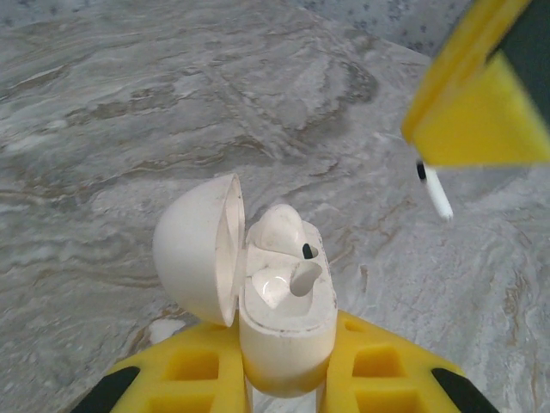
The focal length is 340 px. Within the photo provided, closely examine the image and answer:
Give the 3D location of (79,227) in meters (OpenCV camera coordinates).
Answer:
(-0.150, 0.015, 0.251)

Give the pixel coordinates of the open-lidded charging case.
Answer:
[288, 297]

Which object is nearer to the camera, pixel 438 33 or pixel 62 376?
pixel 62 376

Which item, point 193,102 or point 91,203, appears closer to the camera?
point 91,203

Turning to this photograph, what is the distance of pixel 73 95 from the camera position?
1.152 feet

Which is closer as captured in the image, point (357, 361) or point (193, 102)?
point (357, 361)

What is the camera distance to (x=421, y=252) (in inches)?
11.29

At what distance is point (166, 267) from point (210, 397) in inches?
0.96

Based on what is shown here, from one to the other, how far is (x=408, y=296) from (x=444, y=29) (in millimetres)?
549

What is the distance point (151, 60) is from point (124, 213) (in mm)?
246

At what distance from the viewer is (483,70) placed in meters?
0.090

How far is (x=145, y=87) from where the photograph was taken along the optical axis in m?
0.379

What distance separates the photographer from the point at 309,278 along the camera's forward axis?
0.078 metres

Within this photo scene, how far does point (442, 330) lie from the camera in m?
0.243

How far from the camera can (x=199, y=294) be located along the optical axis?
6.4cm

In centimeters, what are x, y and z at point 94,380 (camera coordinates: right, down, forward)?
(-10.5, 9.8, 18.9)

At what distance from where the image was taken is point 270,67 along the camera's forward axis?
0.453 meters

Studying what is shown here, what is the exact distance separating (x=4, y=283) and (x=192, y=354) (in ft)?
0.718
